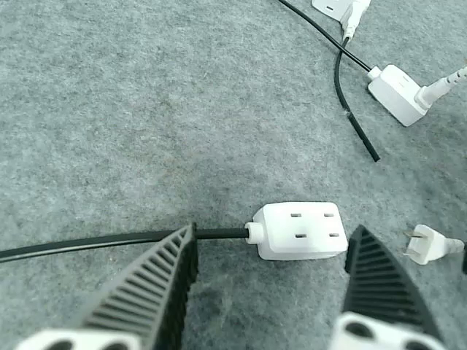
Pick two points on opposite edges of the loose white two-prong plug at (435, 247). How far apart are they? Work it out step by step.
Real size ≈ 2.0 cm
Endpoints: (429, 262), (441, 234)
Apparent size = √((441 − 429)² + (262 − 234)²) = 30 px
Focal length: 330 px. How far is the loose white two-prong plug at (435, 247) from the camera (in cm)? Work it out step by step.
Depth = focal length × real size / apparent size = 330 × 2.0 / 30 = 22.0 cm
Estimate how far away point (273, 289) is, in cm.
17.8
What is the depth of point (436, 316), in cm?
20.2
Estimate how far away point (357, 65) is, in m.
0.301
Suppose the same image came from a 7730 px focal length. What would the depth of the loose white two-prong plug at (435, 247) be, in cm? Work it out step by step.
Depth = focal length × real size / apparent size = 7730 × 2.0 / 30 = 515.3 cm
